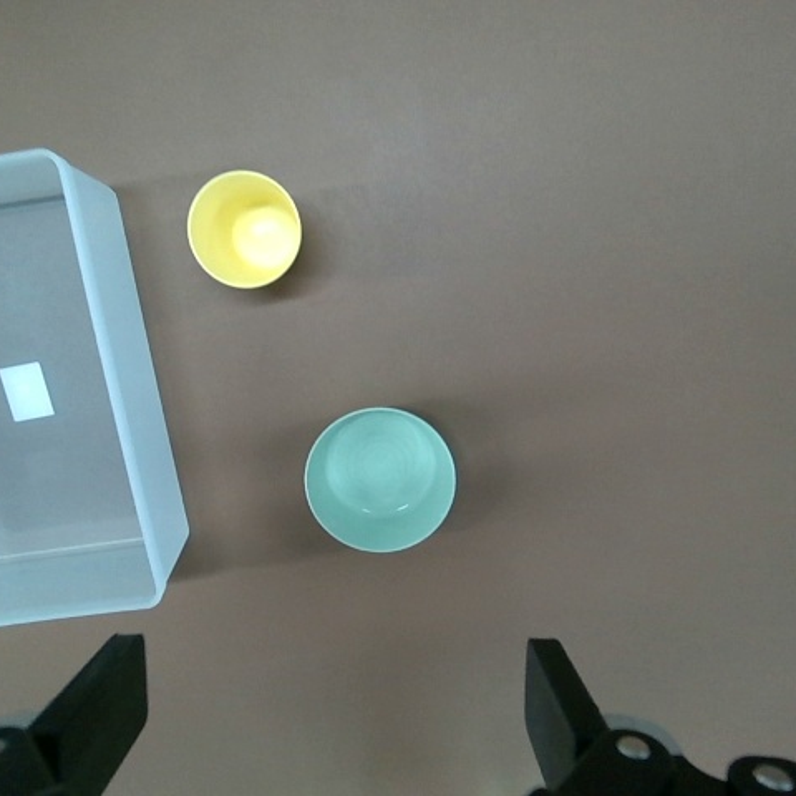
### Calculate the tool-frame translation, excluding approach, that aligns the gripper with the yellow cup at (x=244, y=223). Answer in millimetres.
97 to the left, 175 up

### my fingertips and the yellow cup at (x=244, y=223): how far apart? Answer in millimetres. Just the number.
408

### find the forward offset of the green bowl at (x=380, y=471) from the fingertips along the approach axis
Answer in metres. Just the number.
0.388

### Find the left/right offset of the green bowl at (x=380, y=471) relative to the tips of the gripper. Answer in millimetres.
10 to the right

